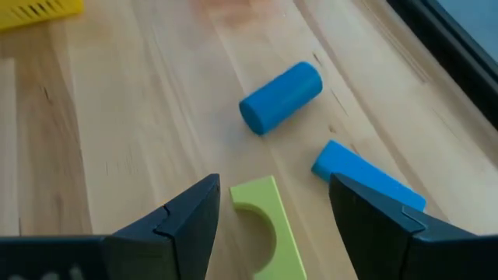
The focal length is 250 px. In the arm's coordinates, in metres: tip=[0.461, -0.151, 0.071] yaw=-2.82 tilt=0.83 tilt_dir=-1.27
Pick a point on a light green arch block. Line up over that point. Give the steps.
Light green arch block: pixel (283, 232)
Where the gripper would land: (270, 205)
Offset right in the image ≈ 0.007 m
Offset up in the image ≈ -0.015 m
Image right, in the arm's axes = (cos(yaw), sin(yaw)) = (cos(-2.82), sin(-2.82)) = (-0.949, -0.316)
Image up, in the arm's axes = (-sin(yaw), cos(yaw)) = (0.316, -0.949)
Move = offset right × image right + offset up × image up = 0.007 × (-0.949, -0.316) + (-0.015) × (0.316, -0.949) = (-0.011, 0.012) m
New position = tip + move = (0.461, -0.151) + (-0.011, 0.012) = (0.450, -0.139) m
Length of the move = √((-0.011)² + 0.012²) = 0.016 m
Lined up already (within 0.02 m)? 0.016 < 0.02, so yes
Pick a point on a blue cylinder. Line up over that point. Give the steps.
Blue cylinder: pixel (282, 96)
Where the gripper would land: (270, 205)
Offset right in the image ≈ 0.010 m
Offset up in the image ≈ 0.079 m
Image right, in the arm's axes = (cos(yaw), sin(yaw)) = (cos(-2.82), sin(-2.82)) = (-0.949, -0.316)
Image up, in the arm's axes = (-sin(yaw), cos(yaw)) = (0.316, -0.949)
Move = offset right × image right + offset up × image up = 0.010 × (-0.949, -0.316) + 0.079 × (0.316, -0.949) = (0.015, -0.078) m
New position = tip + move = (0.461, -0.151) + (0.015, -0.078) = (0.476, -0.229) m
Length of the move = √(0.015² + (-0.078)²) = 0.079 m
Lined up already (within 0.02 m)? 0.079 ≥ 0.02, so no
